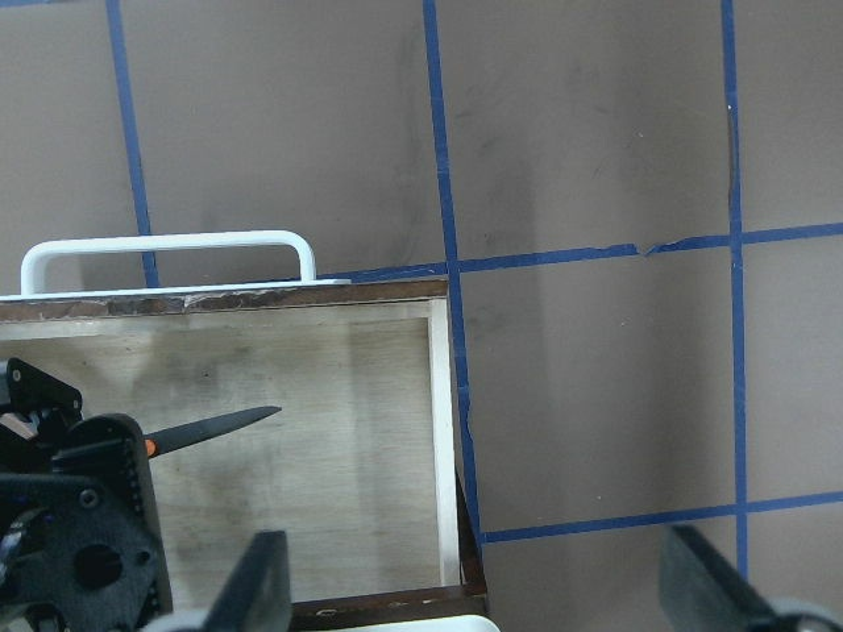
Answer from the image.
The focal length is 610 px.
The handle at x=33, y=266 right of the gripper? No
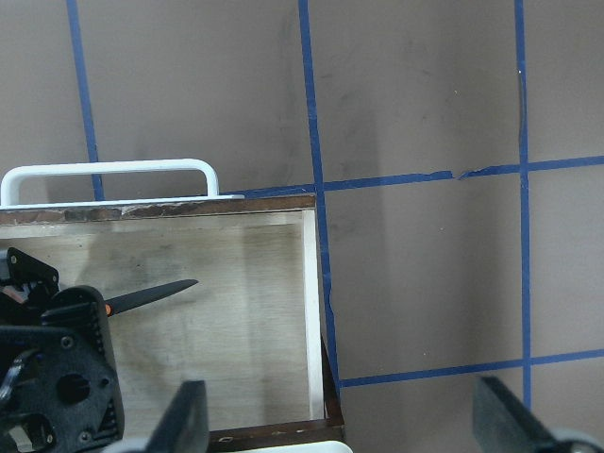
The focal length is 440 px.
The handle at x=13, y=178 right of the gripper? No
